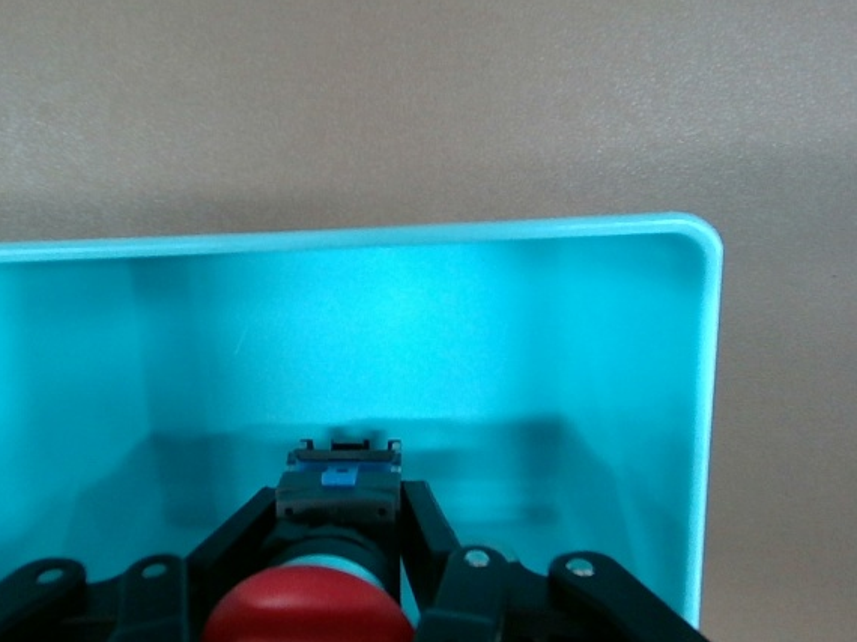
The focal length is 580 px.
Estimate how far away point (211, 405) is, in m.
0.176
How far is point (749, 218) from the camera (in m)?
0.163
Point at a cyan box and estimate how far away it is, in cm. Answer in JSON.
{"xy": [32, 376], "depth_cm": 12.9}
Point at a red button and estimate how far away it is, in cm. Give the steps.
Position in the image: (302, 608)
Opposite edges: (217, 605), (397, 605)
Span in pixels = 397 - 217 = 180 px
Actual span ≈ 3.0 cm
Depth = focal length * actual span / span in pixels = 580 * 3.0 / 180 = 9.7 cm
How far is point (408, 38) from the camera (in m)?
0.156
